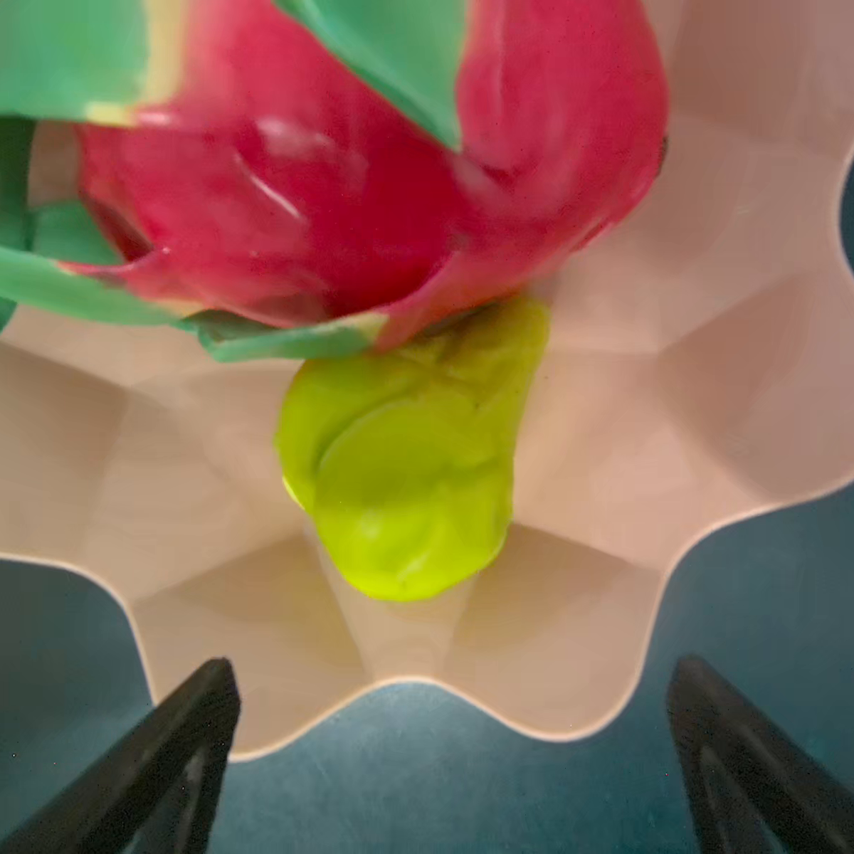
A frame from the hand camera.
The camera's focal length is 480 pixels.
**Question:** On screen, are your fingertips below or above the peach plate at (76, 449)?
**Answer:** below

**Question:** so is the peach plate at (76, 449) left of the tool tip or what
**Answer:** yes

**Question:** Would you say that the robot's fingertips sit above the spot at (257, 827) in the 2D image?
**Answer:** yes

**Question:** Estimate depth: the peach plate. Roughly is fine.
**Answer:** 0.15 meters

